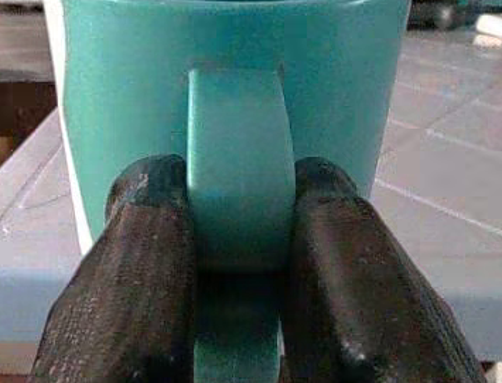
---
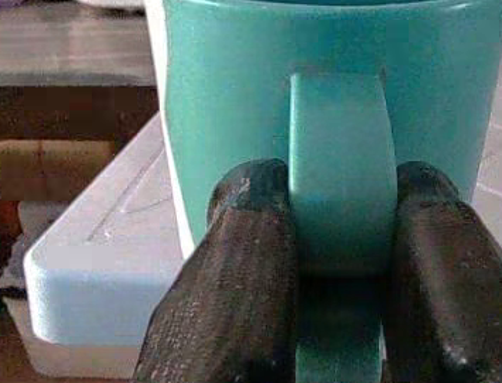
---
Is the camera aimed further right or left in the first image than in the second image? right
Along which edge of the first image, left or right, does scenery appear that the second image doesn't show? right
